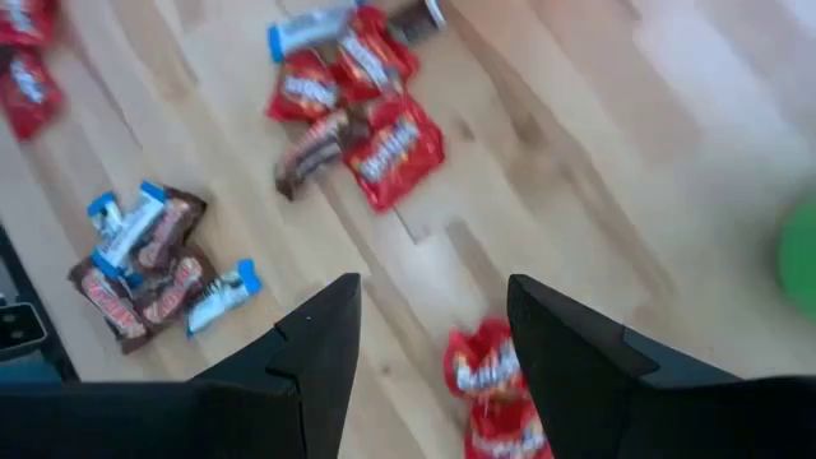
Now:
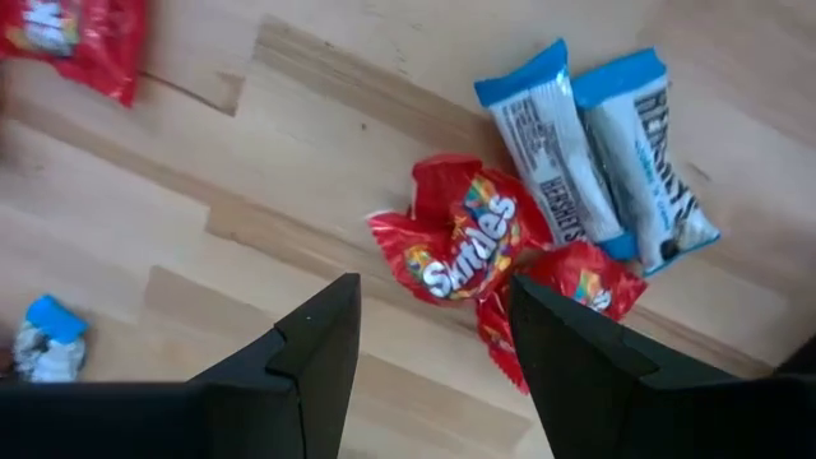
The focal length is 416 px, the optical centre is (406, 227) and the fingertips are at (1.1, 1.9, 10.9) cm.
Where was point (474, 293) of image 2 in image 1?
[478, 397]
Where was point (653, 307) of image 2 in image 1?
out of view
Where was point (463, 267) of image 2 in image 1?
[480, 378]
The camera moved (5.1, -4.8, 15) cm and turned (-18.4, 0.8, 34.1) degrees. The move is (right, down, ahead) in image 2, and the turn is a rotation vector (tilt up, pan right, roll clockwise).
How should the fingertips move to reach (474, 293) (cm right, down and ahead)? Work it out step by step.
Same point in image 1: (478, 397)
Lens distortion: small
Without the rotation = (478, 397) rotated by (18.4, -0.8, -34.1) degrees = (509, 199)
Disparity in y = 199 - 293 = -94 px
Pixels from centre = 199 - 227 = -28 px
Depth = (focal length × move down - pixels from centre × move ahead) / disparity = (416 × (-4.8) - (-28) × 15) / (-94) = (-1996.8 - (-420)) / (-94) = -1576.8 / (-94) = 16.8 cm
Right of the camera = (x - centre x) × depth / focal length = (474 - 406) × 16.8 / 416 = 2.7 cm
Down from the camera = (y - centre y) × depth / focal length = (293 - 227) × 16.8 / 416 = 2.7 cm
Offset = (right, down, depth) - fingertips = (2.7, 2.7, 16.8) - (1.1, 1.9, 10.9) = (1.6, 0.8, 5.9) cm
Between the fingers? no
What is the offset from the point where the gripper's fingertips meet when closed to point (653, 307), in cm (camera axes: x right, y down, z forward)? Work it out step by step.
Same point in image 1: out of view, so can't triangulate
Depth ≈ 19.2 cm
Right of the camera = (x - centre x) × depth / focal length = (653 - 406) × 19.2 / 416 = 11.4 cm
Down from the camera = (y - centre y) × depth / focal length = (307 - 227) × 19.2 / 416 = 3.7 cm
Offset = (right, down, depth) - fingertips = (11.4, 3.7, 19.2) - (1.1, 1.9, 10.9) = (10.3, 1.8, 8.3) cm
Between the fingers? no
